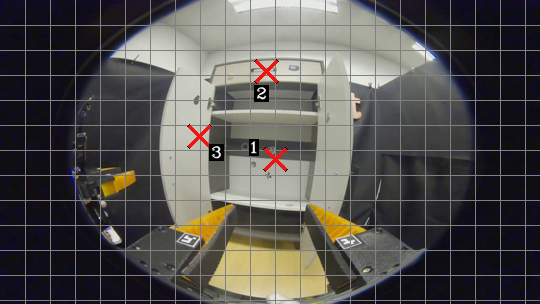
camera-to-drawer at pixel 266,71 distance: 18 centimeters
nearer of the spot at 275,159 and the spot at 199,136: The spot at 199,136
